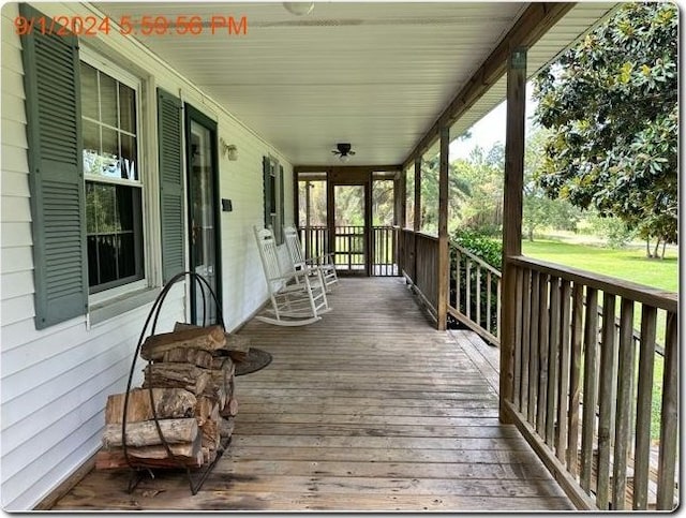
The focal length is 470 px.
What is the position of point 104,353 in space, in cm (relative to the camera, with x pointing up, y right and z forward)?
(-50, -126, 246)

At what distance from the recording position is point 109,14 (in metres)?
2.45

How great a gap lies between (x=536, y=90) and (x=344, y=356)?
18.4 ft

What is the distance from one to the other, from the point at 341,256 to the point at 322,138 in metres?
3.93

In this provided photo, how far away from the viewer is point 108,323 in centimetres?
251

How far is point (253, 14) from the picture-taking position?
2447 mm

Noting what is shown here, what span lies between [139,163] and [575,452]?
2.85 metres

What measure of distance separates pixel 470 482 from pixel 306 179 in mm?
8452

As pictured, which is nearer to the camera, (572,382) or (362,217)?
(572,382)

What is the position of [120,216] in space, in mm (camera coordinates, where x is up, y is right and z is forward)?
(256, -1327, 2789)

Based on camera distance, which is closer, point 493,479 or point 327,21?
point 493,479

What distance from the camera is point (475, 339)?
4625mm

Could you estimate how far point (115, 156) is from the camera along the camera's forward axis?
2697 mm

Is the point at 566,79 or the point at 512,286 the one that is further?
the point at 566,79

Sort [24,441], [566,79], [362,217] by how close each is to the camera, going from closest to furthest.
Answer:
[24,441] → [566,79] → [362,217]

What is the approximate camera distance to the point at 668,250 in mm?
7801

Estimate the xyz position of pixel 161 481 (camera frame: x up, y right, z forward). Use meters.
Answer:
(-1.00, -0.82, 2.11)

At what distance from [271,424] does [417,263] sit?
461cm

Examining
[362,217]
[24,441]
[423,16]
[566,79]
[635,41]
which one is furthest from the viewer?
[362,217]

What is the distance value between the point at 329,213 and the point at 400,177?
165 cm

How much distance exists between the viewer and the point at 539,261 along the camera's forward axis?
7.86ft

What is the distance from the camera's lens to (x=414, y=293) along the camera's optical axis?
7.33 meters

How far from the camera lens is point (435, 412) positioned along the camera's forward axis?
287cm
